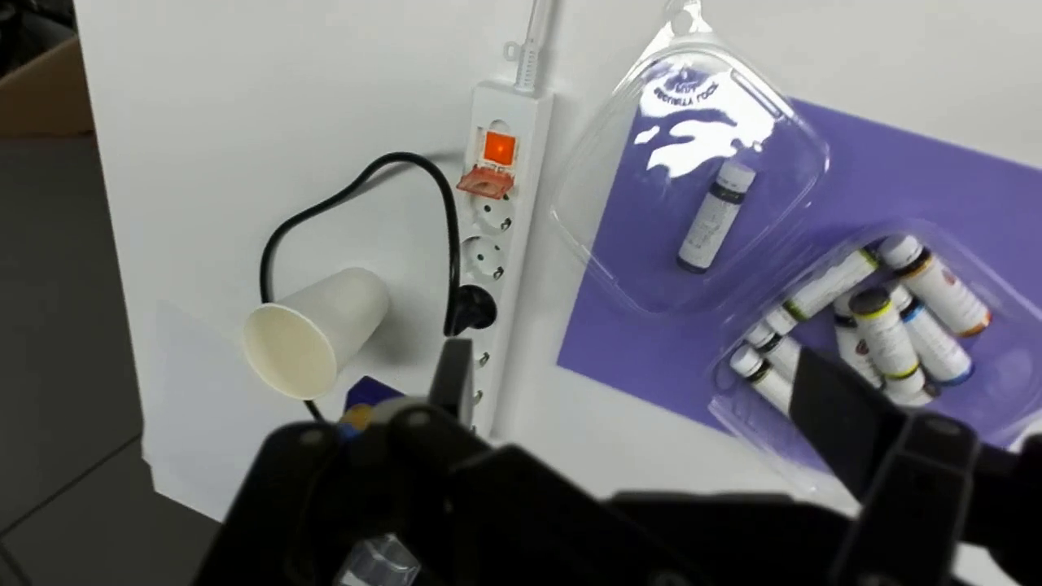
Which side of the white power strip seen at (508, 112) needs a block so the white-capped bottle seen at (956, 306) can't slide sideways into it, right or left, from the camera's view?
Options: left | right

right

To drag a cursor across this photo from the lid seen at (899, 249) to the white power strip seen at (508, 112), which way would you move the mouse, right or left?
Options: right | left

left

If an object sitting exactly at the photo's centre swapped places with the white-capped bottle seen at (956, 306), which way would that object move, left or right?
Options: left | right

right

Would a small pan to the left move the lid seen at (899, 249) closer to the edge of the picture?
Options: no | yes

yes

